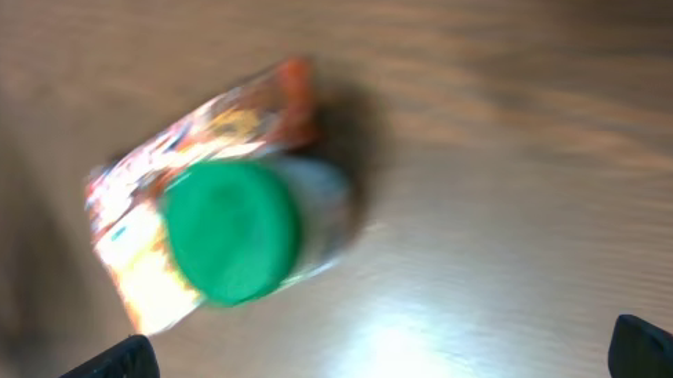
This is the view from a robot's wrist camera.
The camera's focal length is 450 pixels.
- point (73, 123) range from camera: 35.2 centimetres.
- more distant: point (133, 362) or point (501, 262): Point (501, 262).
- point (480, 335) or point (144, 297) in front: Point (480, 335).
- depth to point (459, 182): 23.7 centimetres.
